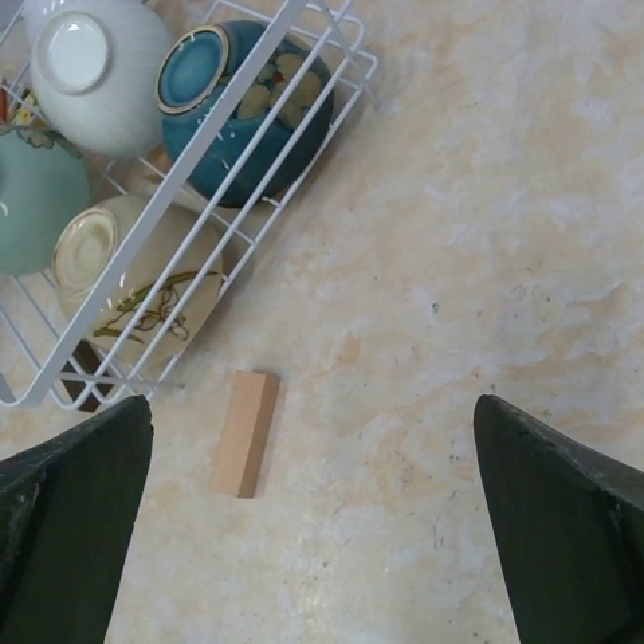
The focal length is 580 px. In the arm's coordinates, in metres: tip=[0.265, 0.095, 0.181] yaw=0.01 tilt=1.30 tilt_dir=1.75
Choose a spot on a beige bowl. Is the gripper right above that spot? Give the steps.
Beige bowl: at (99, 227)
Going straight down, the gripper lands at: (493, 480)
Offset right in the picture ≈ -0.200 m
Offset up in the picture ≈ 0.152 m
Picture right, in the arm's axes = (cos(yaw), sin(yaw)) = (cos(0.01), sin(0.01)) = (1.000, 0.010)
Picture up, in the arm's axes = (-sin(yaw), cos(yaw)) = (-0.010, 1.000)
Move = offset right · picture right + offset up · picture up = -0.200 · (1.000, 0.010) + 0.152 · (-0.010, 1.000) = (-0.202, 0.150) m
Target = tip + move = (0.265, 0.095) + (-0.202, 0.150) = (0.063, 0.245) m
Length of the move = √((-0.202)² + 0.150²) = 0.252 m
Lined up (within 0.02 m)? 0.252 ≥ 0.02, so no
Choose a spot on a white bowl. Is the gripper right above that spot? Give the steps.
White bowl: at (103, 40)
Going straight down, the gripper lands at: (493, 480)
Offset right in the picture ≈ -0.203 m
Offset up in the picture ≈ 0.289 m
Picture right, in the arm's axes = (cos(yaw), sin(yaw)) = (cos(0.01), sin(0.01)) = (1.000, 0.010)
Picture up, in the arm's axes = (-sin(yaw), cos(yaw)) = (-0.010, 1.000)
Move = offset right · picture right + offset up · picture up = -0.203 · (1.000, 0.010) + 0.289 · (-0.010, 1.000) = (-0.206, 0.287) m
Target = tip + move = (0.265, 0.095) + (-0.206, 0.287) = (0.059, 0.382) m
Length of the move = √((-0.206)² + 0.287²) = 0.353 m
Lined up (within 0.02 m)? 0.353 ≥ 0.02, so no
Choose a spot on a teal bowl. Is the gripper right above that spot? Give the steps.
Teal bowl: at (16, 193)
Going straight down, the gripper lands at: (493, 480)
Offset right in the picture ≈ -0.284 m
Offset up in the picture ≈ 0.200 m
Picture right, in the arm's axes = (cos(yaw), sin(yaw)) = (cos(0.01), sin(0.01)) = (1.000, 0.010)
Picture up, in the arm's axes = (-sin(yaw), cos(yaw)) = (-0.010, 1.000)
Move = offset right · picture right + offset up · picture up = -0.284 · (1.000, 0.010) + 0.200 · (-0.010, 1.000) = (-0.286, 0.197) m
Target = tip + move = (0.265, 0.095) + (-0.286, 0.197) = (-0.021, 0.292) m
Length of the move = √((-0.286)² + 0.197²) = 0.347 m
Lined up (within 0.02 m)? 0.347 ≥ 0.02, so no
